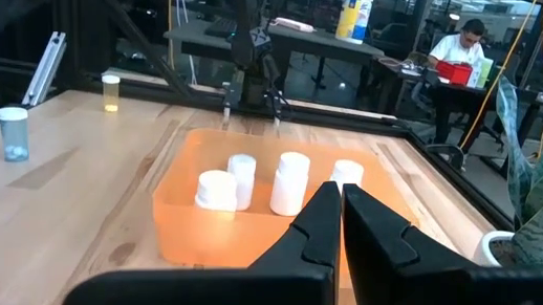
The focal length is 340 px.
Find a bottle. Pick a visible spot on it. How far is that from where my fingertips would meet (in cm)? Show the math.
Where the fingertips would meet: at (344, 195), depth ≈ 10.9 cm
Bottle: at (290, 181), depth ≈ 40.5 cm
Forward = object depth − fingertip depth = 40.5 − 10.9 = 29.6 cm
Right of the fingertips ≈ -3.6 cm
Down from the fingertips ≈ 3.4 cm
Distance = √(forward² + right² + down²) = √(29.6² + (-3.6)² + 3.4²) = 30.0 cm
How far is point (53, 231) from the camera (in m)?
0.322
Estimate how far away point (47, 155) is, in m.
0.438
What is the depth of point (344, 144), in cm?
69.8
